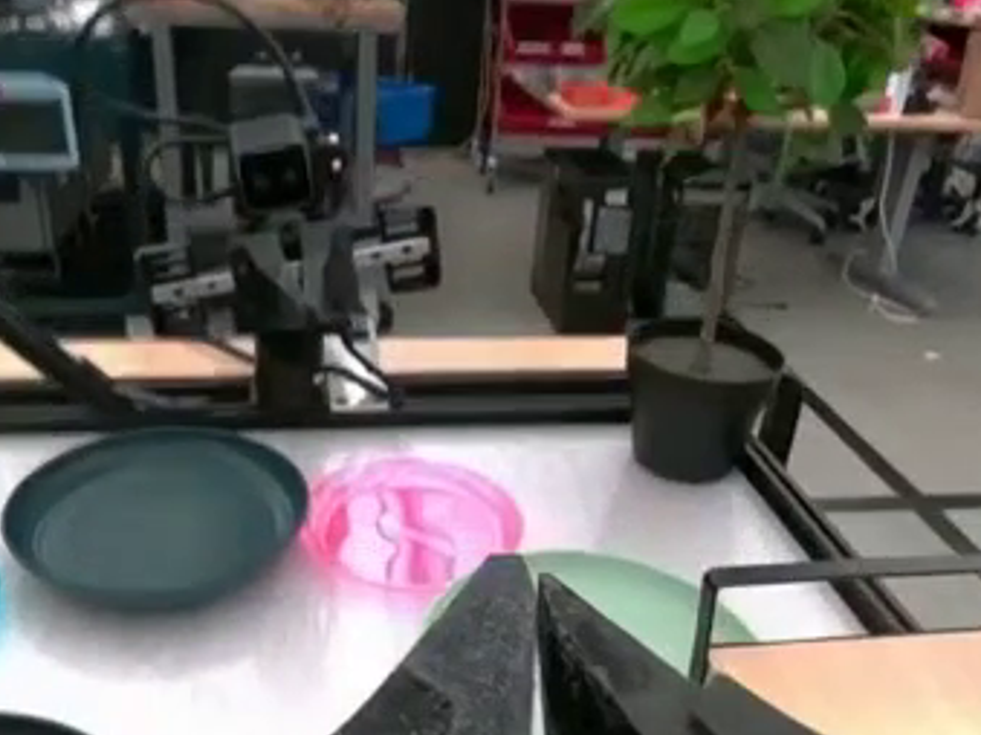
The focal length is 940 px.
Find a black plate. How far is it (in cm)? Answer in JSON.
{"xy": [154, 519], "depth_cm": 63.7}
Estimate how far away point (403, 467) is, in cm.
71.3
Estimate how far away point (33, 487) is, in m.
0.629
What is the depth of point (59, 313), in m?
2.720
